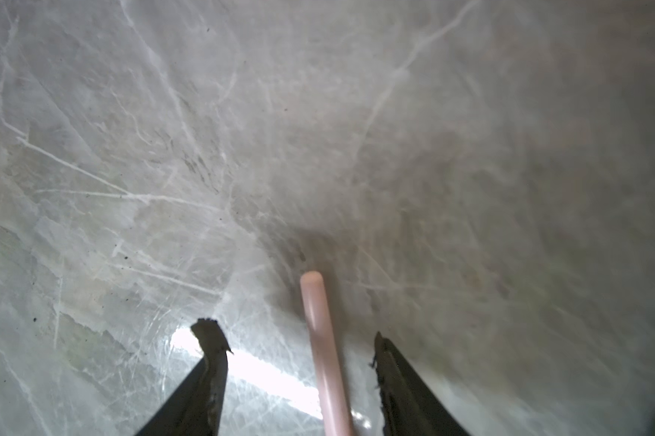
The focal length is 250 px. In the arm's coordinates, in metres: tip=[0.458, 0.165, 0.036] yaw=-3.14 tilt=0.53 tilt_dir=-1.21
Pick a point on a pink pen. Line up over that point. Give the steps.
Pink pen: at (333, 402)
Where the gripper would land: (305, 332)
Gap right in the picture ≈ 0.012 m
Gap up in the picture ≈ -0.027 m
Picture right, in the arm's axes = (cos(yaw), sin(yaw)) = (cos(-3.14), sin(-3.14)) = (-1.000, -0.002)
Picture up, in the arm's axes = (-sin(yaw), cos(yaw)) = (0.002, -1.000)
Move = gap right * picture right + gap up * picture up = 0.012 * (-1.000, -0.002) + (-0.027) * (0.002, -1.000) = (-0.012, 0.027) m
Target = tip + move = (0.458, 0.165) + (-0.012, 0.027) = (0.446, 0.192) m
Distance to move = sqrt((-0.012)^2 + 0.027^2) = 0.030 m
Lined up already (within 0.02 m)? 0.030 >= 0.02, so no
